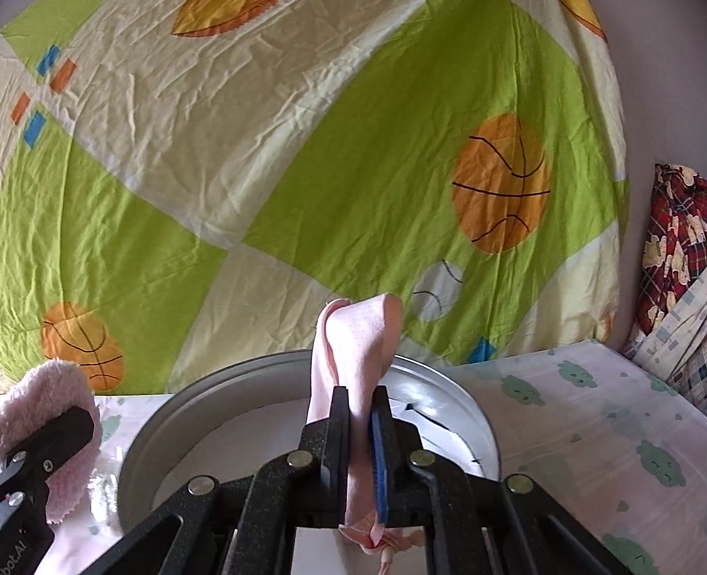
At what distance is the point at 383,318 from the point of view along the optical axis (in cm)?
10.5

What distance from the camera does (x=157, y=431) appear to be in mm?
209

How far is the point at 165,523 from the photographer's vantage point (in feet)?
0.15

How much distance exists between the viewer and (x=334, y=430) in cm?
8.7

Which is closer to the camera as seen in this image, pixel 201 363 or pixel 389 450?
pixel 389 450

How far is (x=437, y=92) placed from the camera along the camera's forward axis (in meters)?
0.29

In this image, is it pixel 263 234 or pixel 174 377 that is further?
pixel 174 377

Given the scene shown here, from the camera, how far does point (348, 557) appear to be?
152mm

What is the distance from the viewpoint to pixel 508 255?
0.35 metres

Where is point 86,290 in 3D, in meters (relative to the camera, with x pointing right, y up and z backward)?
(-0.305, 0.005, -0.269)

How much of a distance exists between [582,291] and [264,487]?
44.2cm

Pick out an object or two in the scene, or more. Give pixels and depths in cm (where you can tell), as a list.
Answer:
- round metal basin (455,392): 23.6 cm
- thin pink cloth (357,350)

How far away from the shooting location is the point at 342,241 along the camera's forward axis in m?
0.33

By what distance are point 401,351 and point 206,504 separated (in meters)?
0.33

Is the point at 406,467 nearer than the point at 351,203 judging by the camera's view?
Yes

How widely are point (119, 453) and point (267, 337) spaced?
0.744 ft

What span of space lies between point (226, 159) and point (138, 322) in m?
0.21

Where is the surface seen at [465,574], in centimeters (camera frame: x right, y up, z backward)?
(2.0, -5.0, -3.6)
